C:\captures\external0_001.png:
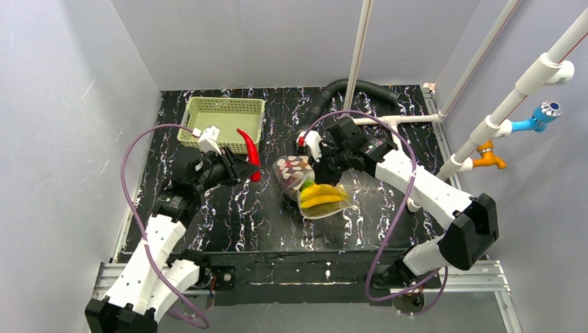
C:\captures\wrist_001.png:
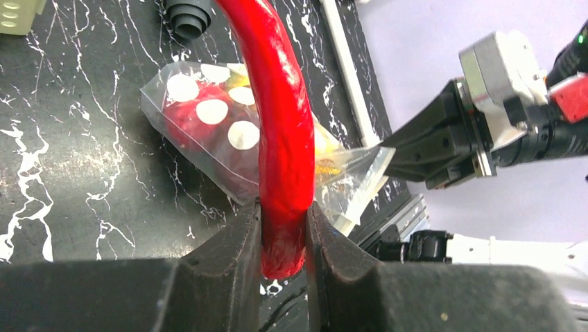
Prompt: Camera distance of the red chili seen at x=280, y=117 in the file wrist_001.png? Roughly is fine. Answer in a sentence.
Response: The depth of the red chili seen at x=280, y=117 in the file wrist_001.png is 11 cm.

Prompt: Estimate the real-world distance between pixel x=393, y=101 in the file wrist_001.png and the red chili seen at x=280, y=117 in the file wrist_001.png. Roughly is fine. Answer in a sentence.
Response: The direct distance between pixel x=393, y=101 in the file wrist_001.png and the red chili seen at x=280, y=117 in the file wrist_001.png works out to 76 cm.

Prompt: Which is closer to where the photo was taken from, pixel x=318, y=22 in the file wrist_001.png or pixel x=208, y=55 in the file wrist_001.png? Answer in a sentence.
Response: Between pixel x=318, y=22 in the file wrist_001.png and pixel x=208, y=55 in the file wrist_001.png, the one closer to the camera is pixel x=208, y=55 in the file wrist_001.png.

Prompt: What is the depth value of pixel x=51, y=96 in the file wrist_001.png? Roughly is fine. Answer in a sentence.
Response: Looking through the camera, pixel x=51, y=96 in the file wrist_001.png is about 28 cm away.

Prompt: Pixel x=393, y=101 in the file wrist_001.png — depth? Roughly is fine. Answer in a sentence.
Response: Pixel x=393, y=101 in the file wrist_001.png has a depth from the camera of 79 cm.

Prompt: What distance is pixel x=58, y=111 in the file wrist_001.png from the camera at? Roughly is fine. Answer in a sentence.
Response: In camera coordinates, pixel x=58, y=111 in the file wrist_001.png has a depth of 28 cm.

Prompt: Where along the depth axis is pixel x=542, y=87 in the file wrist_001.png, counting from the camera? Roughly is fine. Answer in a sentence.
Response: In camera coordinates, pixel x=542, y=87 in the file wrist_001.png has a depth of 17 cm.

